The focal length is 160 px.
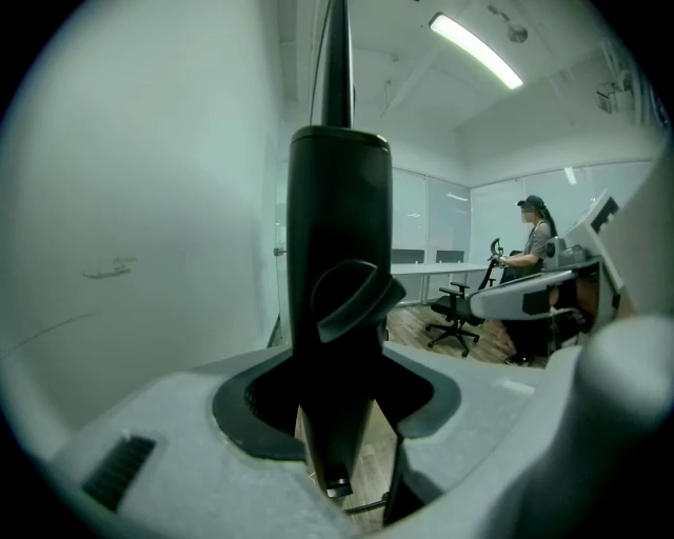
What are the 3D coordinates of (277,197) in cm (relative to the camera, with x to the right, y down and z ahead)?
(-63.6, -74.3, 153.7)

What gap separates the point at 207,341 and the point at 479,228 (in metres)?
4.177

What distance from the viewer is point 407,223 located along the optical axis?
2.511 meters

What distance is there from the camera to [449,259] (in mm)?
2783

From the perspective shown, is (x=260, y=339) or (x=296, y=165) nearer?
(x=296, y=165)

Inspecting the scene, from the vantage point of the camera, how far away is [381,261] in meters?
0.070

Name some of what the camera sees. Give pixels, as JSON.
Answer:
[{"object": "person", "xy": [532, 243]}]

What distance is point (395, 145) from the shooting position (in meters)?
2.222

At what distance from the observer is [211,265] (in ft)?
2.055

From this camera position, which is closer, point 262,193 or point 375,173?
point 375,173

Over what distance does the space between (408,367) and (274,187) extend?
187.3 centimetres

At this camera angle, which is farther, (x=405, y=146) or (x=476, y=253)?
(x=476, y=253)

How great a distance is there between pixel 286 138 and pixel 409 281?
2.850 meters

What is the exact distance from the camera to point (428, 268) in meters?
2.299

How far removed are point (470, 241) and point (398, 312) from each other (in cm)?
225.3

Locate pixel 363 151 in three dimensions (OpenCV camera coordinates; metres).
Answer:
(0.011, -0.049, 0.058)

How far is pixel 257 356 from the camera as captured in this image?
7.7cm

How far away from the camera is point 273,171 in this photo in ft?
5.017
